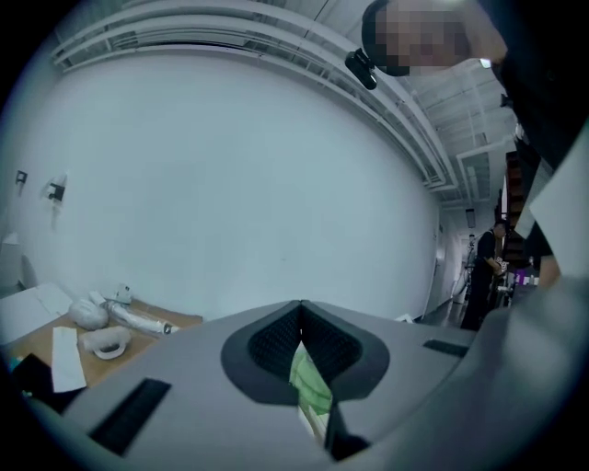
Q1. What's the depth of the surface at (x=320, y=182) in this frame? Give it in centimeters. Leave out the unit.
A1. 92

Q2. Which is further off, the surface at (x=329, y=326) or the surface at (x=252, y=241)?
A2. surface at (x=252, y=241)

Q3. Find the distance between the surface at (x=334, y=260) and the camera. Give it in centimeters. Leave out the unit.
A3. 94

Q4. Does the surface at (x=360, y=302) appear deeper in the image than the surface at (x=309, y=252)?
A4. Yes.

